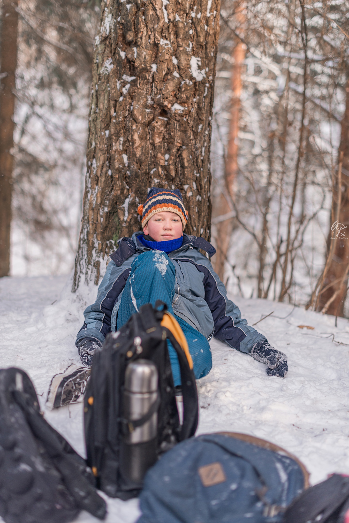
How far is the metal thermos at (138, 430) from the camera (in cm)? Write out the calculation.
Edges: (141, 359), (137, 484)
Actual size parallel to the image plane ≈ 39.3 cm
Apparent size = √((141 - 137)² + (484 - 359)²) = 125 px
Focal length ≈ 360 px
Depth = focal length · actual size / apparent size = 360 · 39.3 / 125 = 113.2 cm
